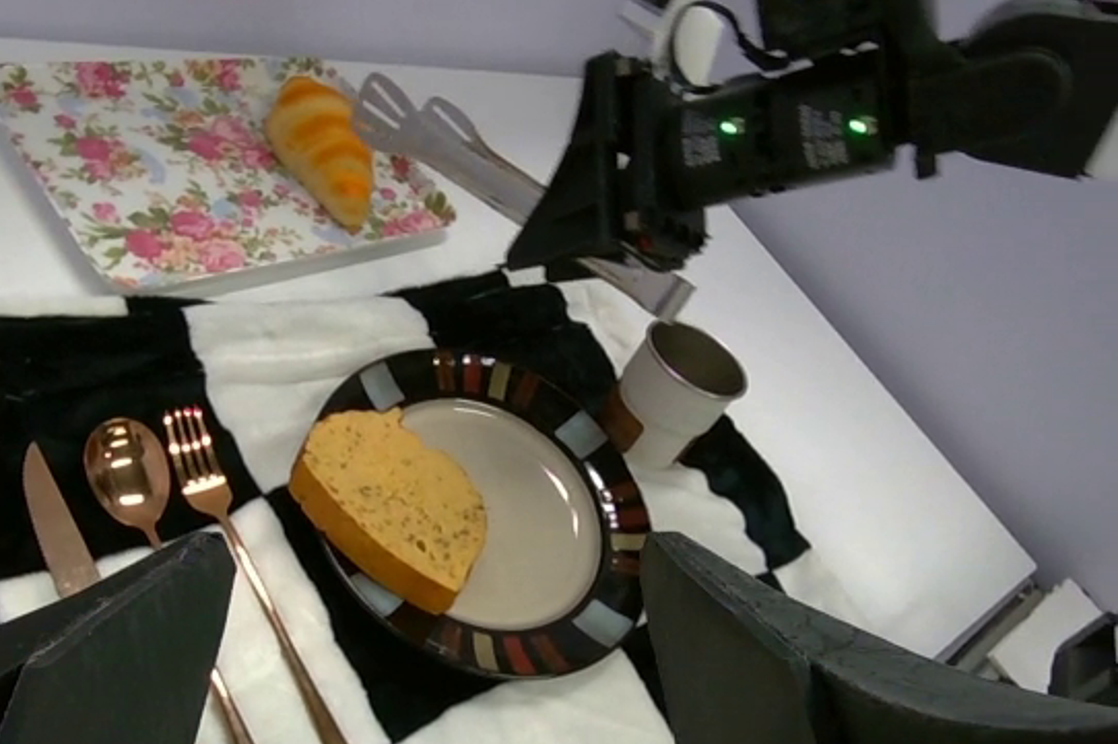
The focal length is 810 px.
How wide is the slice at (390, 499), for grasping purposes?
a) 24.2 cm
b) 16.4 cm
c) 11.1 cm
c

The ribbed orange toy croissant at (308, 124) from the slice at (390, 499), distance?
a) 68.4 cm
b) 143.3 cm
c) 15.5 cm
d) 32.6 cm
d

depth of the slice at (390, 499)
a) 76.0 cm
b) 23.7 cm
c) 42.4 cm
c

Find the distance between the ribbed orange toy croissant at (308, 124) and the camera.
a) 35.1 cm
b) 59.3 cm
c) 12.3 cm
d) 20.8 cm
b

